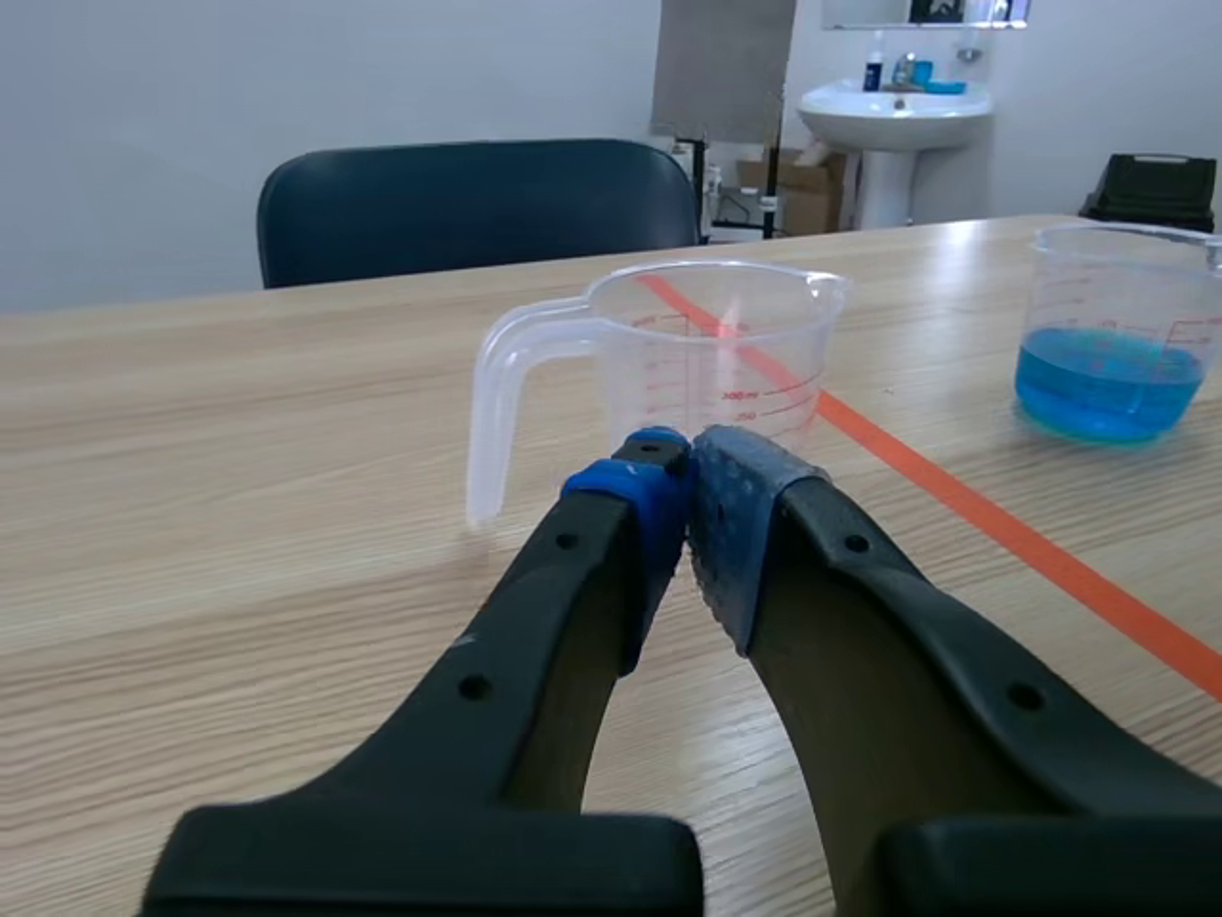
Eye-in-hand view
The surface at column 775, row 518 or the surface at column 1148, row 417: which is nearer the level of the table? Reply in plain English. The surface at column 1148, row 417 is lower.
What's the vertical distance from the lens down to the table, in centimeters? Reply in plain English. It's 17.3 cm up.
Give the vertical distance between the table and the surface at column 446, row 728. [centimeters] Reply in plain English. It's 12.1 cm up.
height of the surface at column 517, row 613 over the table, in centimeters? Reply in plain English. It's 12.0 cm up.
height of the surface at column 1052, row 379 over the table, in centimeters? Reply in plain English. Its height is 2.6 cm.
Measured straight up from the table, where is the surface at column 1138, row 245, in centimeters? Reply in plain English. It's 8.0 cm up.
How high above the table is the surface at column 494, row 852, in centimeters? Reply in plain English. Its height is 13.0 cm.
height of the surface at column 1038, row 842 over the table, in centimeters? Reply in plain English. It's 13.1 cm up.
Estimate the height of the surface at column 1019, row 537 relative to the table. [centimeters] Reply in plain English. It's 0.0 cm up.
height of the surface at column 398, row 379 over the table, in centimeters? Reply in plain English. Its height is 0.0 cm.
